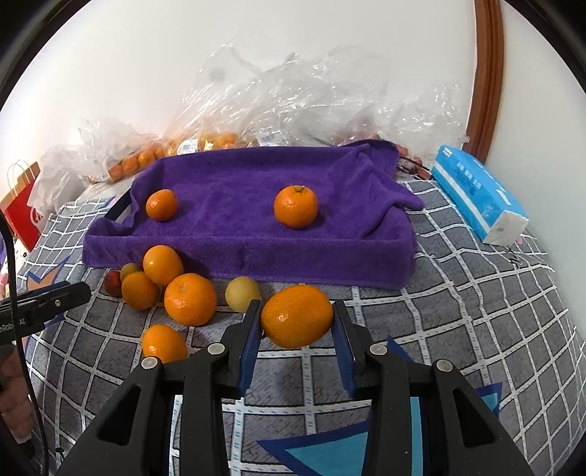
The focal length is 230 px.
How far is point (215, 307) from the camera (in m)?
0.152
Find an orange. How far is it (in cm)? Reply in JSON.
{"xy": [297, 315], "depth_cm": 9.8}
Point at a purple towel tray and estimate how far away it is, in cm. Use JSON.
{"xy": [322, 273], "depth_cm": 17.1}
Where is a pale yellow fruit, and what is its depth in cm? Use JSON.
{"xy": [242, 293], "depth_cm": 15.0}
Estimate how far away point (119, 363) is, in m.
0.116
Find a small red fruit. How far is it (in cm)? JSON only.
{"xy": [112, 284], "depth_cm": 15.5}
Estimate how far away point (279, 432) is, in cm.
9.8
